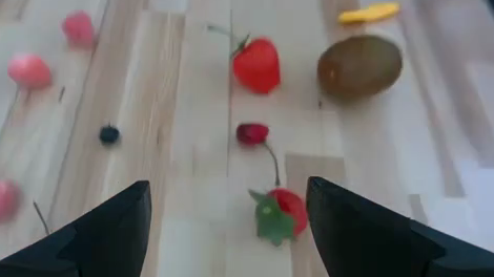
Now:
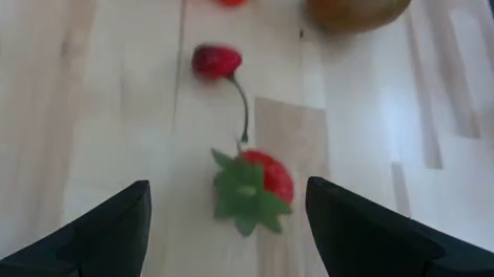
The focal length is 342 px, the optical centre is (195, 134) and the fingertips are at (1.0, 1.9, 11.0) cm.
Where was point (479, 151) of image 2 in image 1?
out of view
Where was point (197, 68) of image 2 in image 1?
[239, 139]
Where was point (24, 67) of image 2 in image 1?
[136, 151]
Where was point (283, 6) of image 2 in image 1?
[305, 88]
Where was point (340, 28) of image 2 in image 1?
[347, 97]
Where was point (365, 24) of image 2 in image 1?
[364, 92]
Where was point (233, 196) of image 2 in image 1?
[264, 219]
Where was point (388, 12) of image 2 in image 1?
[382, 81]
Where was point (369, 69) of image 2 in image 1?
[383, 123]
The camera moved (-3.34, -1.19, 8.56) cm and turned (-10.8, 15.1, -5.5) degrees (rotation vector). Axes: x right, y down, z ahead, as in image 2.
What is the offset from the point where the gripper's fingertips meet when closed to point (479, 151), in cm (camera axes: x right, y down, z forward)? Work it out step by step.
Same point in image 1: out of view, so can't triangulate
Depth ≈ 23.4 cm
Right of the camera ≈ 19.7 cm
Down from the camera ≈ 1.2 cm
From the fingertips = (right, down, depth) - fingertips = (19.7, 1.2, 23.4) - (1.0, 1.9, 11.0) = (18.7, -0.7, 12.4) cm
Would the fingertips close on that exact spot? no
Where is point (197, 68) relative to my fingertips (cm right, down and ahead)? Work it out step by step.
Same point in image 1: (239, 139)
Lens distortion: small
With the camera's turn undone = (239, 139) rotated by (10.8, -15.1, 5.5) degrees = (151, 74)
Disparity in x = 151 - 197 = -46 px
Pixels from centre = 151 - 195 = -44 px
Depth = (focal length × move right - pixels from centre × move ahead) / disparity = (342 × (-3.34) - (-44) × 8.56) / (-46) = (-1142.28 - (-376.64)) / (-46) = -765.64 / (-46) = 16.6 cm
Right of the camera = (x - centre x) × depth / focal length = (197 - 195) × 16.6 / 342 = 0.1 cm
Down from the camera = (y - centre y) × depth / focal length = (68 - 134) × 16.6 / 342 = -3.2 cm
From the fingertips = (right, down, depth) - fingertips = (0.1, -3.2, 16.6) - (1.0, 1.9, 11.0) = (-0.9, -5.1, 5.6) cm
Would the fingertips close on that exact spot? no
